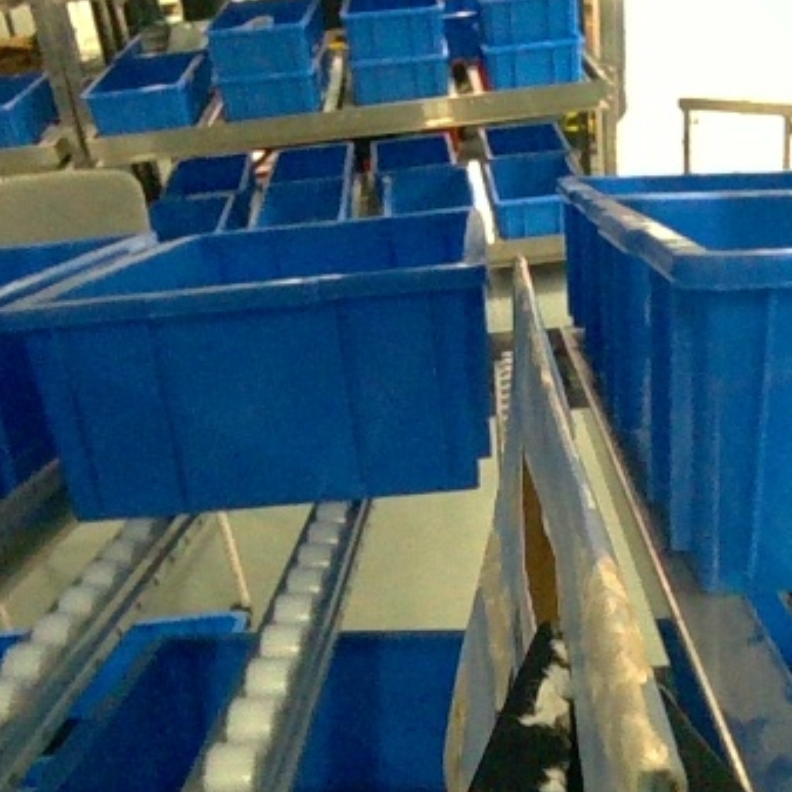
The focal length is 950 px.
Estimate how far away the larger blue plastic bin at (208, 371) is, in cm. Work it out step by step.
True size ~ 31.3 cm
Edge pixels: (41, 386), (485, 348)
Size in the image = sqrt((485 - 41)**2 + (386 - 348)**2) = 446 px
Distance = focal length * true size / size in the image = 950 * 31.3 / 446 = 66.7 cm
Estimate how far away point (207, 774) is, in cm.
41.5
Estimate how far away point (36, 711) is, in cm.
52.0
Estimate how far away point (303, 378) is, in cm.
66.6
